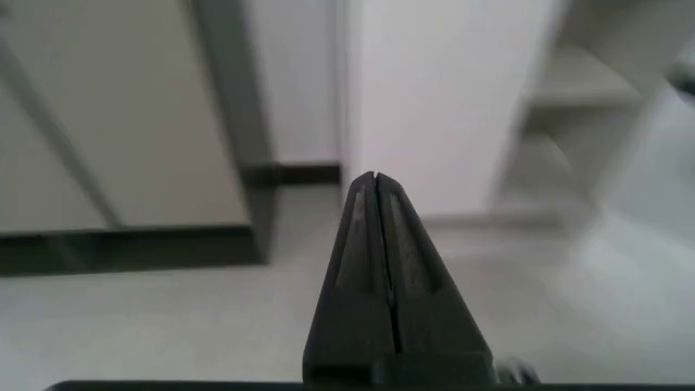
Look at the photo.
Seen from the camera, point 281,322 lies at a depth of 651 millimetres.
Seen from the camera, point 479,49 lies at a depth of 439 millimetres.
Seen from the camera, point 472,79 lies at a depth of 466 millimetres.
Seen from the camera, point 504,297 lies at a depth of 673 millimetres.
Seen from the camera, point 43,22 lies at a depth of 399 millimetres.
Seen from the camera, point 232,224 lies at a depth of 641 millimetres.
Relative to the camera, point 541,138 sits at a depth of 761 millimetres.
